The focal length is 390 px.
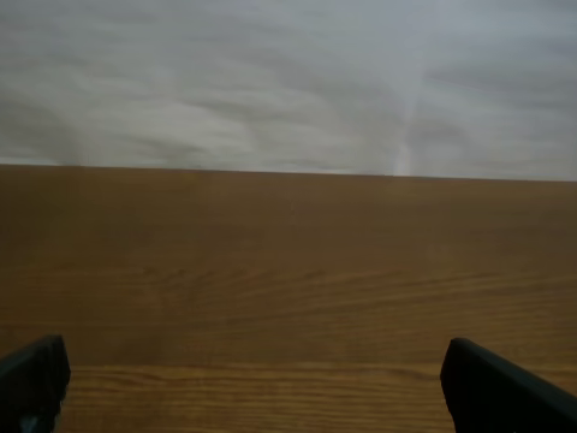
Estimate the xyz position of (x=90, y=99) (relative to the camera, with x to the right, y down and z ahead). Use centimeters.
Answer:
(-30.5, -18.1, 57.2)

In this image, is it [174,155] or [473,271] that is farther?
[174,155]

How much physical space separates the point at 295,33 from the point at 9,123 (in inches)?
18.34

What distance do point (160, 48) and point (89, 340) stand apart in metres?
0.424

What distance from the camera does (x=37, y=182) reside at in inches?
21.95

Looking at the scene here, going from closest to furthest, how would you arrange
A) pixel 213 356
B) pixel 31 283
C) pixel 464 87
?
pixel 213 356 < pixel 31 283 < pixel 464 87

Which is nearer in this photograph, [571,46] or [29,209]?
[29,209]

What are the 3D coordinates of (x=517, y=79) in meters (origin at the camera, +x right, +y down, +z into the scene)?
(0.347, -0.208, 0.628)

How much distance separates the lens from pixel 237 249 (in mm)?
450

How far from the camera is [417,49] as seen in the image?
1.941 feet

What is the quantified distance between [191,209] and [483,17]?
0.494m

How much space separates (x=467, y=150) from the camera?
0.679 m

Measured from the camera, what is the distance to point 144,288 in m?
0.377

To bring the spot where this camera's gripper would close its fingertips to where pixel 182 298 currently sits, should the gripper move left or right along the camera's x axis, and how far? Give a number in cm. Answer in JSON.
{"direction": "left", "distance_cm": 9.4}

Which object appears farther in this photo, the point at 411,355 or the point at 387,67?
the point at 387,67

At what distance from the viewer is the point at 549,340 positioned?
368 mm

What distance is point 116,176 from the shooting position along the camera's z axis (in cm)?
59.7

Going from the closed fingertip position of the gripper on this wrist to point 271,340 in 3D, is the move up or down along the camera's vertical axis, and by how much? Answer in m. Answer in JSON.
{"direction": "down", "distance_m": 0.071}

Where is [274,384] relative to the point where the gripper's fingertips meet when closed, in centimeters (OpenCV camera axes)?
(-0.2, 9.2, 20.0)

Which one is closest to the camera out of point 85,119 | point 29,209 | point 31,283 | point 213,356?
point 213,356

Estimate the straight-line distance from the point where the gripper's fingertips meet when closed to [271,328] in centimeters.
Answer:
25.9

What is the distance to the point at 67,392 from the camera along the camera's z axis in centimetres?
27.1

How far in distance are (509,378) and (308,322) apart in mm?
289

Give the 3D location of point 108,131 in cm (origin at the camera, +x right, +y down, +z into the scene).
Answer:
(-28.9, -13.6, 60.0)

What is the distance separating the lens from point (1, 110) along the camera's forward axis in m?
0.563

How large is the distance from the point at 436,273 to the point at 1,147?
670 millimetres

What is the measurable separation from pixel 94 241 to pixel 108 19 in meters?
0.320
